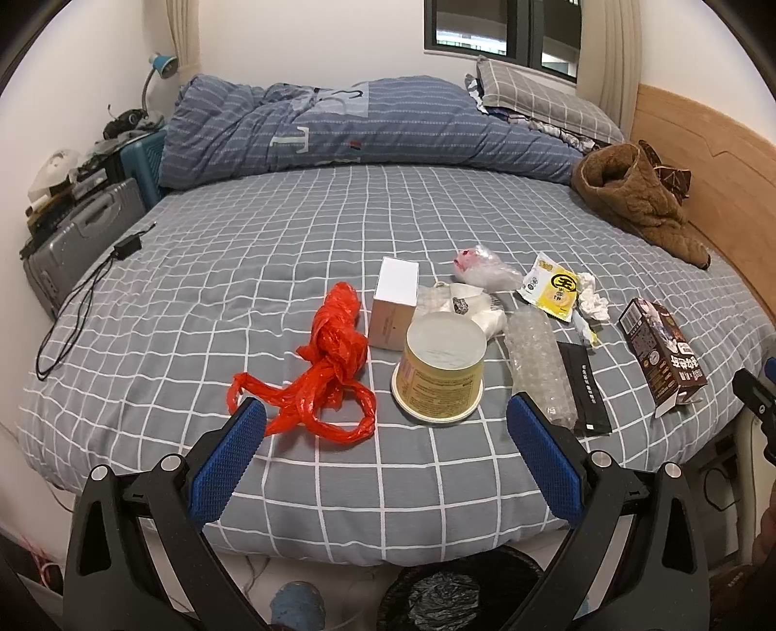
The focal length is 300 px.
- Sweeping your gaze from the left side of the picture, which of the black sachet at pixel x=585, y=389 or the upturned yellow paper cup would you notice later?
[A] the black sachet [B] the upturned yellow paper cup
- [A] the black sachet
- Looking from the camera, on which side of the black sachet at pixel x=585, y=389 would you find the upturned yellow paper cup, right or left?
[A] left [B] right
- [A] left
